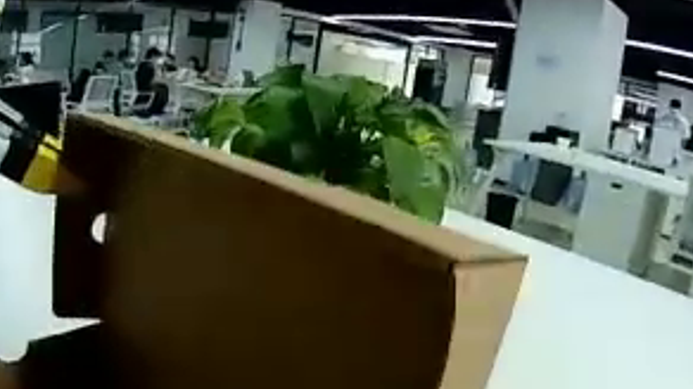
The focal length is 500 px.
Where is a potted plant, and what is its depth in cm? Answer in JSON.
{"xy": [357, 134], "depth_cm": 59.9}
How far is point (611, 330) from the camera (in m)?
0.658
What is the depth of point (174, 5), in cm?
544.5
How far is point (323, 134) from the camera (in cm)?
57.6
